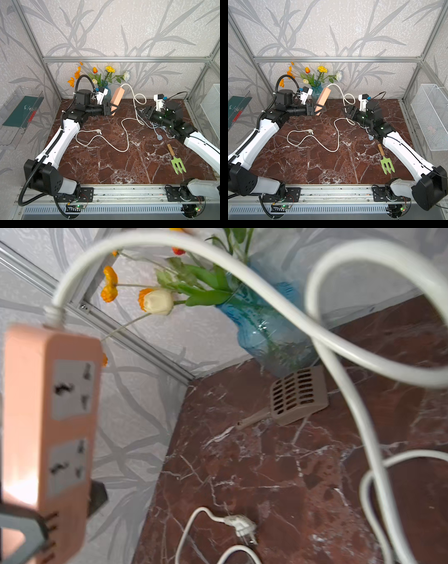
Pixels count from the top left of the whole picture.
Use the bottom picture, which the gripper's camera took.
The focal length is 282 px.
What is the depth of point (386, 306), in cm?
45.1
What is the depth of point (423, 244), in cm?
38.5
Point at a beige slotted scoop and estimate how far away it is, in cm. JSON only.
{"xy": [298, 396], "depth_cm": 48.0}
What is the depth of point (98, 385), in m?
0.20
